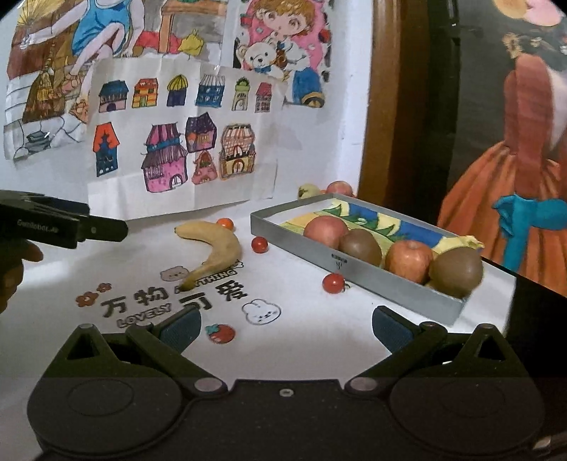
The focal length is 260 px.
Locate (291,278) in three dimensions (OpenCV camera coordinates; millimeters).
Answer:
(6, 43, 346)

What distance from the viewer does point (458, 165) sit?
0.63 m

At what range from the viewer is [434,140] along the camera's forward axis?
66.0cm

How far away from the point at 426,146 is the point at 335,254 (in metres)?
0.59

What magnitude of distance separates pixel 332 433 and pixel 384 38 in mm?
726

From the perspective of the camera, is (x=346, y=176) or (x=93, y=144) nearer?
(x=93, y=144)

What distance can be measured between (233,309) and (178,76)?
0.36 m

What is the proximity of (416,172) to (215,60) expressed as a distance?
2.058ft

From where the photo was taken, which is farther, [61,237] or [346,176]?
[346,176]

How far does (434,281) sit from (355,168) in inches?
17.89

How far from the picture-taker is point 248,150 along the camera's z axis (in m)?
0.49

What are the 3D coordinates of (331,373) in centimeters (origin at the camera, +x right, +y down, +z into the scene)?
(3.9, 11.3, 21.2)

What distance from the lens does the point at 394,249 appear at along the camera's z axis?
0.32 metres

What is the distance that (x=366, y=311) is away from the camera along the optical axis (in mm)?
291

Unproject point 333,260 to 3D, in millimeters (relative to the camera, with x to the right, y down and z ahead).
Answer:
(62, 20, 345)

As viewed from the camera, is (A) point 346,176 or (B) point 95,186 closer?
(B) point 95,186

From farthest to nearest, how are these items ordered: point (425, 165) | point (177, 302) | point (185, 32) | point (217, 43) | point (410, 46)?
point (425, 165) → point (410, 46) → point (217, 43) → point (185, 32) → point (177, 302)

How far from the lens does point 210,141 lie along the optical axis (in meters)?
0.42

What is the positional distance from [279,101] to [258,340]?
1.497 ft

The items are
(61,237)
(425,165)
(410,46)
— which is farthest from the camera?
(425,165)

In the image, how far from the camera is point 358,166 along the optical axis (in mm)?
652

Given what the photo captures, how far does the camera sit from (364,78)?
558 millimetres

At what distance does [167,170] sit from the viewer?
0.39 m
